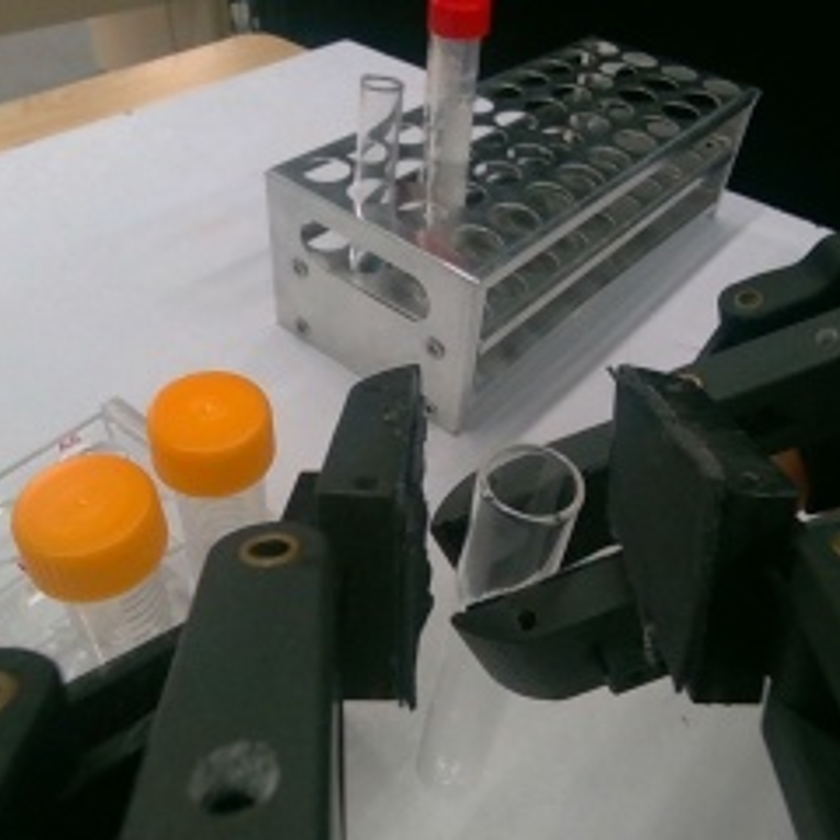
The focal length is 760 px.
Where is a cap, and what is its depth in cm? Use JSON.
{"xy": [89, 509], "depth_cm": 11.2}
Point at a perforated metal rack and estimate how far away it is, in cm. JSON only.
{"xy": [607, 131], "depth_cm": 33.3}
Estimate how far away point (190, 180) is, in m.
0.419
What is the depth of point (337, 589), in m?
0.073
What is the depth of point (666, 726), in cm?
22.3
